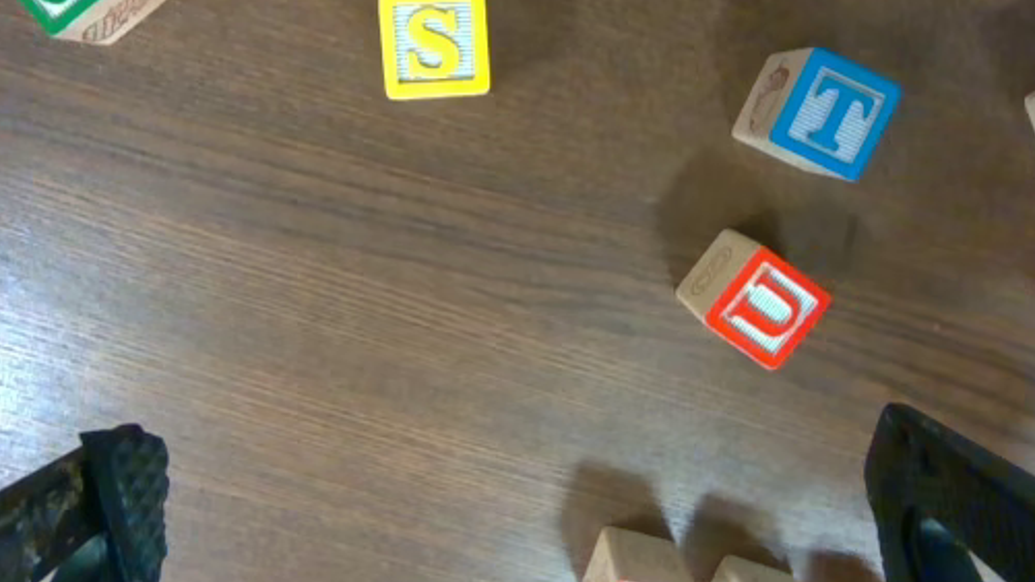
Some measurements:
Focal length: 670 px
the cube at (819, 108) breadth (centimetres): 4.0
